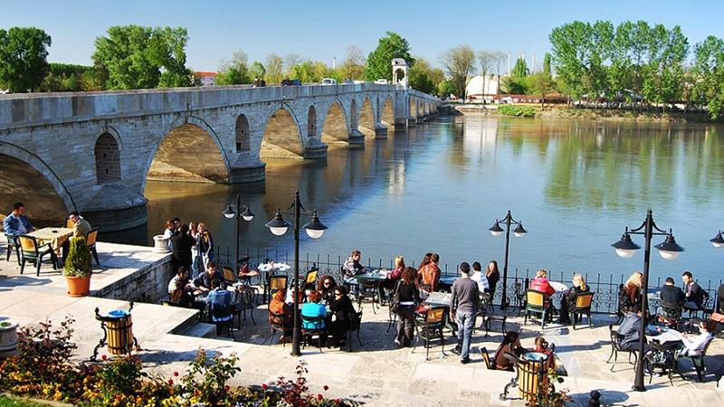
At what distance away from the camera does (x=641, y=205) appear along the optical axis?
2489 cm

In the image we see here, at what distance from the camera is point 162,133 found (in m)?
22.0

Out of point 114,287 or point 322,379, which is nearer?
point 322,379

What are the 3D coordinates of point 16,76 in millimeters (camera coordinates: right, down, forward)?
(-25097, -9243, 50531)

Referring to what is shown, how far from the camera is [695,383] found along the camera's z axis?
25.6 ft

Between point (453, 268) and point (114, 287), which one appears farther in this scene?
point (453, 268)

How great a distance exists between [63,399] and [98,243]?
6264 millimetres

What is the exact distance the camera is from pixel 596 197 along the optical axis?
26312 millimetres

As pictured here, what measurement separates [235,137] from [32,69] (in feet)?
100

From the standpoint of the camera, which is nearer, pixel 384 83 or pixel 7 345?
pixel 7 345

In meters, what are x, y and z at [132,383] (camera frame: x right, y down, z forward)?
(-2.13, 1.68, 6.45)

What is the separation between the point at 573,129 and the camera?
208 ft

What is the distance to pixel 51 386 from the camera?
6.52 m

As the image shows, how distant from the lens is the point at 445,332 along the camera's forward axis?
9445 mm

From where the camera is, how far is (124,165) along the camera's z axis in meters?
20.2

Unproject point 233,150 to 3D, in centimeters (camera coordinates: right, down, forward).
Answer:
(-522, -216, 2833)

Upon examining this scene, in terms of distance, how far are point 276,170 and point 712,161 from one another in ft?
80.5

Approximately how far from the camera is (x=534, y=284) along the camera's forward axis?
9.98 metres

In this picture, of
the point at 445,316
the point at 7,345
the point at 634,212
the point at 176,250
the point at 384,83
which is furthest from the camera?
the point at 384,83

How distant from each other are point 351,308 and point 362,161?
99.0ft

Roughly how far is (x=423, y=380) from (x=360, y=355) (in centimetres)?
111

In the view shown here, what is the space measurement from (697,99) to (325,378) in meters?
77.9

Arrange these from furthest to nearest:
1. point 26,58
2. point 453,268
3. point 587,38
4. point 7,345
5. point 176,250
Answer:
point 587,38 → point 26,58 → point 453,268 → point 176,250 → point 7,345
